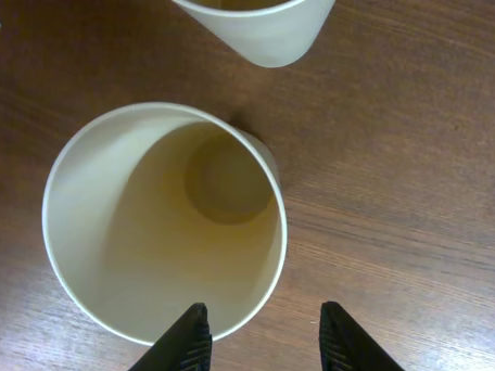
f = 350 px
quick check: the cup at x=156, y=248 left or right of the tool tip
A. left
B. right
A. left
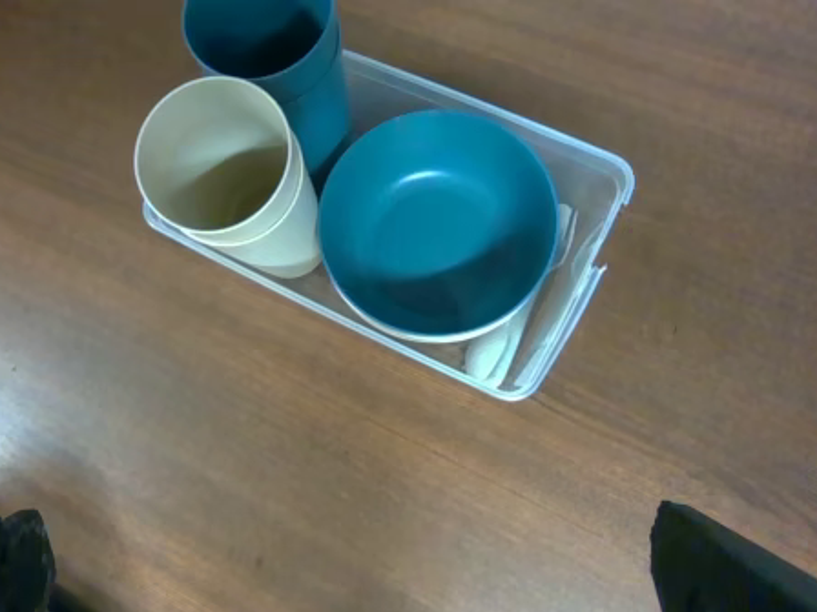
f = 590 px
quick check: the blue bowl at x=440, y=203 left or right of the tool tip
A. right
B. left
A. right
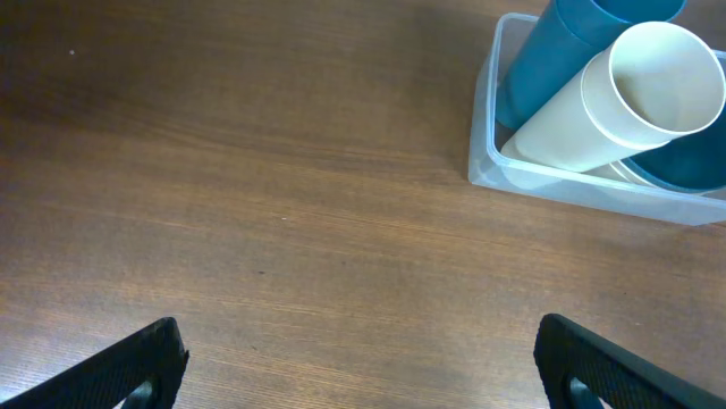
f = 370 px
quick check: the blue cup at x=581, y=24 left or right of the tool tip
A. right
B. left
A. right
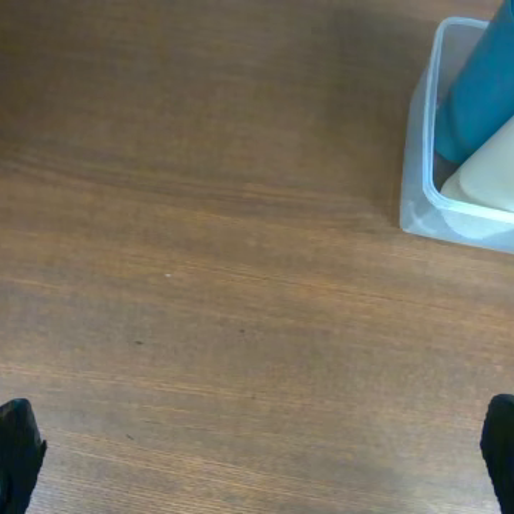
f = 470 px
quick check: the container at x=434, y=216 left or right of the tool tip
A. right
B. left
A. right
